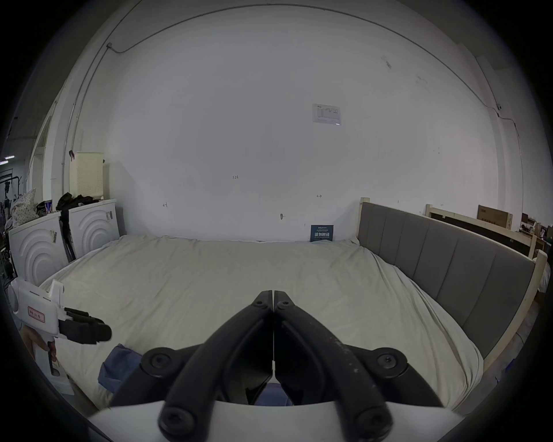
If I'm looking through this camera, how far away is the spot at pixel (320,327)? Answer in a sentence. From the viewpoint of this photo, the spot at pixel (320,327) is 2.5 inches away.
depth check: the spot at pixel (262,321) vs the spot at pixel (415,275), which is farther
Answer in a sentence. Of the spot at pixel (262,321) and the spot at pixel (415,275), the one with the larger depth is the spot at pixel (415,275).
Not the pixel distance, the real one: how far is the spot at pixel (415,275) from the spot at pixel (320,327)? Answer in a sentence. The real-world distance between the spot at pixel (415,275) and the spot at pixel (320,327) is approximately 28.0 inches.
Tell me the distance from the viewpoint to the spot at pixel (255,287). Answer in a sentence. Measured from the camera, the spot at pixel (255,287) is 24.0 inches away.
What is the depth value of the spot at pixel (176,138)? Answer in a sentence. The spot at pixel (176,138) is at a depth of 41.9 inches.
Can you tell if the spot at pixel (188,245) is more than 57 inches away from the camera? no
